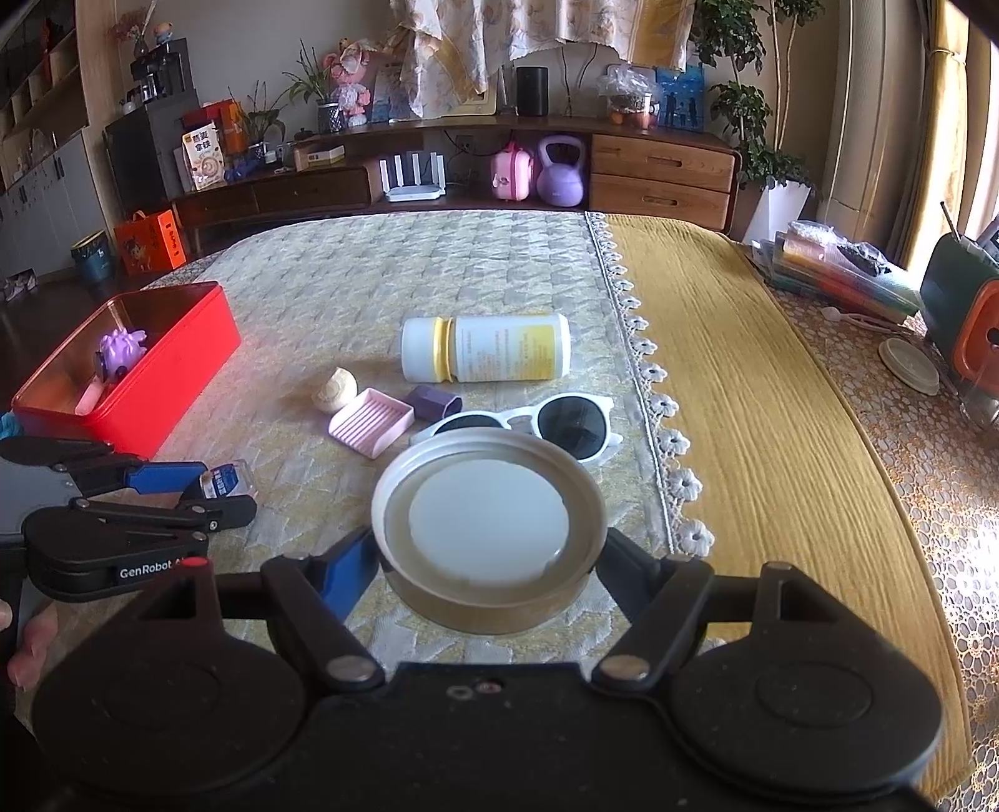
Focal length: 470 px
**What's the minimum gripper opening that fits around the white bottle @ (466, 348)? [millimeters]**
approx. 42mm

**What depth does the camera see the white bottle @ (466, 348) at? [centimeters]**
approx. 29.3cm

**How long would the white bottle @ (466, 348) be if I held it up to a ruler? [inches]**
approx. 4.3in

